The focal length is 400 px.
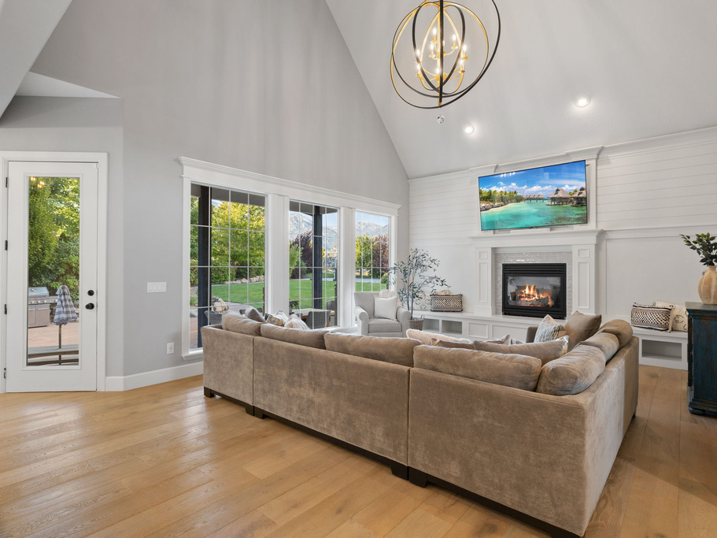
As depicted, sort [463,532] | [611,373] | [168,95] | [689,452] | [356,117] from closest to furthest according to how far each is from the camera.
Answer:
[463,532]
[611,373]
[689,452]
[168,95]
[356,117]

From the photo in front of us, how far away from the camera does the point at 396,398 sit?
7.54 feet

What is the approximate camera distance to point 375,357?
2.50m

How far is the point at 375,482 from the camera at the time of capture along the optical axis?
2.27 meters

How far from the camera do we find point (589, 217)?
5841mm

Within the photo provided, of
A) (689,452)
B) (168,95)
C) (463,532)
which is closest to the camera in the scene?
(463,532)

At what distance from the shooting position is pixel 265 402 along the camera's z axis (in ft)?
10.2

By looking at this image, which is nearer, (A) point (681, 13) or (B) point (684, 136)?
(A) point (681, 13)

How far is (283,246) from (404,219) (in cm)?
316

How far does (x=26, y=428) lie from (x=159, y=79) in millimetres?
3470

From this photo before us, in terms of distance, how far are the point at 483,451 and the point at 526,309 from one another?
16.5ft

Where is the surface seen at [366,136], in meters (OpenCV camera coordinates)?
(0.14, -2.33, 6.98)

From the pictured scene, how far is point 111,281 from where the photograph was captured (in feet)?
13.0

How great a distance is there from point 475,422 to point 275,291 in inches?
154

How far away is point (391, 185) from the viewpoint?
758 cm

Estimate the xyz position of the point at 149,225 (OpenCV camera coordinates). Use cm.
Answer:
(-220, -45, 417)

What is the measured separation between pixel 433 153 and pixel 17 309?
6.35 metres

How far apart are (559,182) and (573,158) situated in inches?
15.4

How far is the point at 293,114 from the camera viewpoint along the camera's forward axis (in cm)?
565

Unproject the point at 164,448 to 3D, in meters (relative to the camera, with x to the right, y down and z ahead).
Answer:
(-1.31, 1.21, 2.67)

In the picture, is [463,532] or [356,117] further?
[356,117]

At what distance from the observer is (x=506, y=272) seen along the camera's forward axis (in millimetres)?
6740

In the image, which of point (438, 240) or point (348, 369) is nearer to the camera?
point (348, 369)
